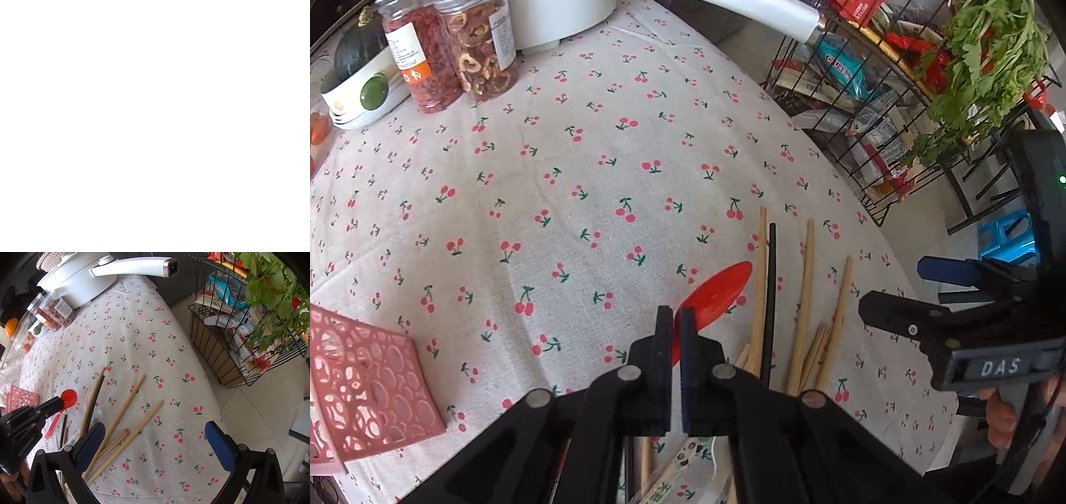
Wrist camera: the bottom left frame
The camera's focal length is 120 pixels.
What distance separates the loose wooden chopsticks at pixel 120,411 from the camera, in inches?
Approximately 6.4in.
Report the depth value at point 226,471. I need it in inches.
Point 226,471 sits about 4.6in away.
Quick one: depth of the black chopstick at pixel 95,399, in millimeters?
It's 162mm away.
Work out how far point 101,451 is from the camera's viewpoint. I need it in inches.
The depth is 6.0in.
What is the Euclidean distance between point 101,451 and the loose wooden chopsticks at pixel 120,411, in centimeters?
roughly 7.4cm
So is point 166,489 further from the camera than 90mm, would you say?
yes
